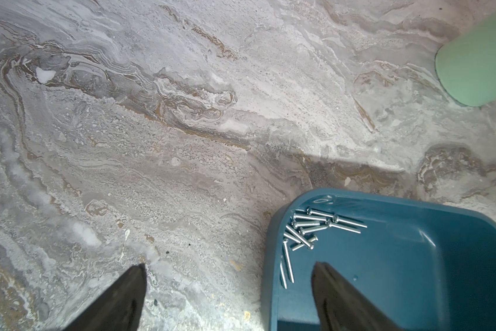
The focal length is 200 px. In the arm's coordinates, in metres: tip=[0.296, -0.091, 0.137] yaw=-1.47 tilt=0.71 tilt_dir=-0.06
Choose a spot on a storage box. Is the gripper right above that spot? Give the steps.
Storage box: pixel (409, 268)
Spot straight below the gripper: (213, 235)
Offset right in the image ≈ 0.232 m
Offset up in the image ≈ -0.038 m
Image right, in the arm's axes = (cos(yaw), sin(yaw)) = (cos(-1.47), sin(-1.47)) = (0.101, -0.995)
Image up, in the arm's axes = (-sin(yaw), cos(yaw)) = (0.995, 0.101)
Move = offset right × image right + offset up × image up = 0.232 × (0.101, -0.995) + (-0.038) × (0.995, 0.101) = (-0.014, -0.235) m
Goal = tip + move = (0.296, -0.091) + (-0.014, -0.235) = (0.282, -0.326) m
Distance to move = √((-0.014)² + (-0.235)²) = 0.235 m
Lined up (within 0.02 m)? 0.235 ≥ 0.02, so no
